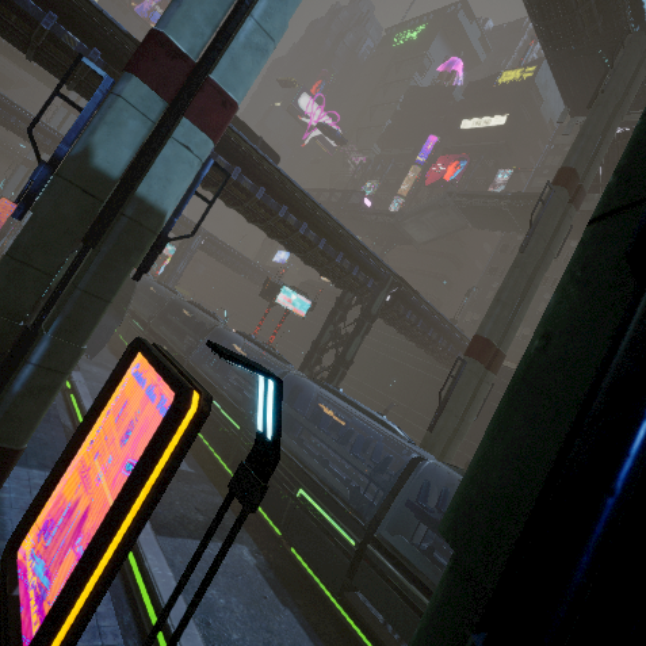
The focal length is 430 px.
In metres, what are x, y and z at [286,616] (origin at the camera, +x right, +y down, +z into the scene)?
(-1.01, 8.56, 12.84)

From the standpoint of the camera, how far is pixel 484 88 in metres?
63.3

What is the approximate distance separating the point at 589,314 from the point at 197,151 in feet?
34.6

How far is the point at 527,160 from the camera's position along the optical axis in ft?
199

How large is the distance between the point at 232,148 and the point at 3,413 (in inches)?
492

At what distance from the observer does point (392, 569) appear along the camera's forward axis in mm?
12067

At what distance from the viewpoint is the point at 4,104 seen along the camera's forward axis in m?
36.7

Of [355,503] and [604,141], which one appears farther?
[604,141]

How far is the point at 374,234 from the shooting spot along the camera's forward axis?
54.5 meters

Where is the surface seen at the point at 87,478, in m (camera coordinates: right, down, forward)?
(-7.50, 5.00, 14.60)

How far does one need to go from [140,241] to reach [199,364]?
17343mm

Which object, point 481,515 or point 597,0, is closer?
point 481,515

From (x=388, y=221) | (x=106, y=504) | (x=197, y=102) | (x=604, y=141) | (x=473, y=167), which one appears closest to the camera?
(x=197, y=102)

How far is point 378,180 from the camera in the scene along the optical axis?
6869 centimetres

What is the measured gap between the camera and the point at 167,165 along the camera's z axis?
983cm

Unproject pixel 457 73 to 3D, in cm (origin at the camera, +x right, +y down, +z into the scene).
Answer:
(2403, -4426, 7486)

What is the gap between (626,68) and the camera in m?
19.6

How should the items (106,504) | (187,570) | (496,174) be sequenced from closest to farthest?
(187,570)
(106,504)
(496,174)

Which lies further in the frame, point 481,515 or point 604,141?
point 604,141

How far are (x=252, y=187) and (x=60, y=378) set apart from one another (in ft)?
38.6

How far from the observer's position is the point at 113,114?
29.6 ft

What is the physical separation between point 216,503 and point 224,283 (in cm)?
5388

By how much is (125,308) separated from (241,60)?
697 inches
